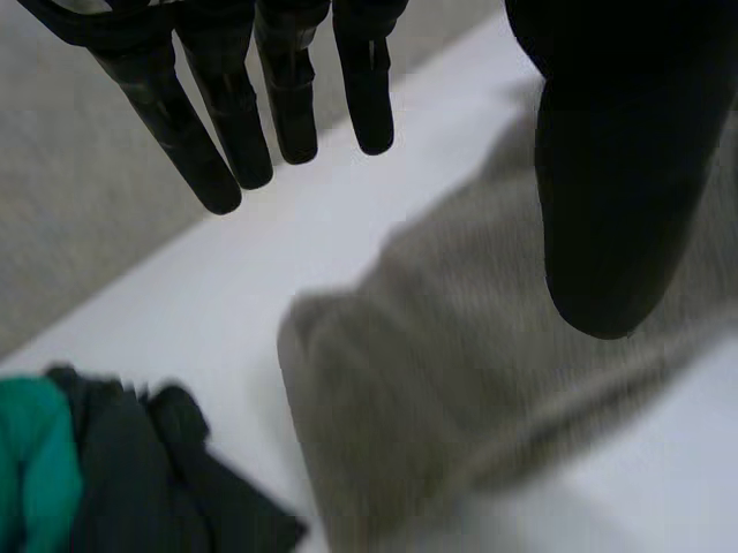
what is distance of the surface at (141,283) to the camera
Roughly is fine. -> 23 inches.
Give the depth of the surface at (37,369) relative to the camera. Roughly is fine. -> 21 inches.
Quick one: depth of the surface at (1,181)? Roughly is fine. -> 21 inches.
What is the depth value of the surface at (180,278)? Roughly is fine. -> 21 inches.
